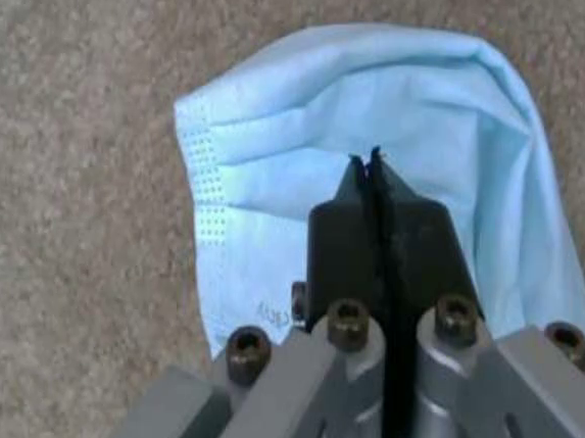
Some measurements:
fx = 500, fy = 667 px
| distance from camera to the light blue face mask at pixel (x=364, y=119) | 133 mm |
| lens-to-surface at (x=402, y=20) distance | 143 mm |
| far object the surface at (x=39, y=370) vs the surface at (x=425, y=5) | the surface at (x=39, y=370) |
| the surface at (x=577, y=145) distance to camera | 139 mm |
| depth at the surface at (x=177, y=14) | 155 mm |
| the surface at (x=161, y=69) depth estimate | 158 mm |
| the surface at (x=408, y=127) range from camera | 131 mm |
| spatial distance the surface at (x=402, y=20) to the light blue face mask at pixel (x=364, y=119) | 28 mm |
